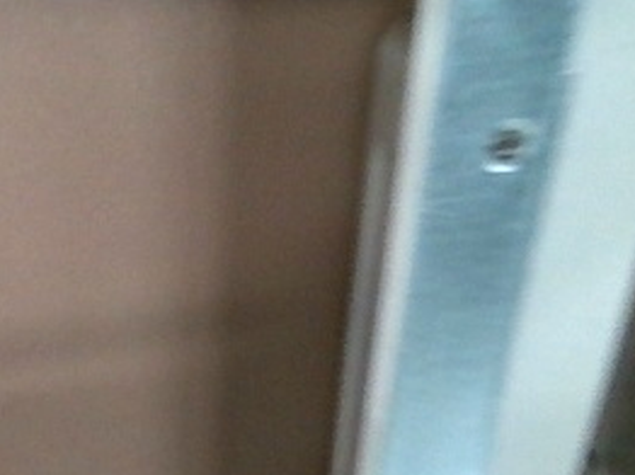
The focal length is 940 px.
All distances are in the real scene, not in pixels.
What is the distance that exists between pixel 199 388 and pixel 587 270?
74 millimetres

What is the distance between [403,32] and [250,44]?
27 mm

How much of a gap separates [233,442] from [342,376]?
0.026 meters

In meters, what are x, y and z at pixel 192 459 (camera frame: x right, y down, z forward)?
(-0.025, 0.046, 0.188)

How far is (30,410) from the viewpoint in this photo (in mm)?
168

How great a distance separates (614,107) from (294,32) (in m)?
0.050

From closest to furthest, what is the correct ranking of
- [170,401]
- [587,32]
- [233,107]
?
[587,32] → [233,107] → [170,401]

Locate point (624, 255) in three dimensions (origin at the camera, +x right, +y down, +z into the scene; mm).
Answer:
(47, 3, 154)

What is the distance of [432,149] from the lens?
0.134 metres

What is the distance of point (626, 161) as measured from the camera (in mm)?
147

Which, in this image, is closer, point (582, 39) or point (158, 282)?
point (582, 39)

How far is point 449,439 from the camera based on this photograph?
0.158 m

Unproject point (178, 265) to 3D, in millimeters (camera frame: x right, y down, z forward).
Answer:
(-25, 5, 168)

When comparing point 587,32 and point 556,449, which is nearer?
point 587,32

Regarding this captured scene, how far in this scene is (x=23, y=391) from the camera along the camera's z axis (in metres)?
0.166

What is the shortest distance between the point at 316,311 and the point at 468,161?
0.187ft

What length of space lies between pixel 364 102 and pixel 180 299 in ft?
0.156

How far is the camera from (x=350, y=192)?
0.574 feet

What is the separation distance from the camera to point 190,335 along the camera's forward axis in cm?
17.5

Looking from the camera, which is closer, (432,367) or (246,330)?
(432,367)

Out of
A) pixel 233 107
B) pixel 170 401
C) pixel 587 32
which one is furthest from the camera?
pixel 170 401

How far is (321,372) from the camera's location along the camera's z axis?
19.1 cm

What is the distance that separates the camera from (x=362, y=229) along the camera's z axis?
7.05 inches
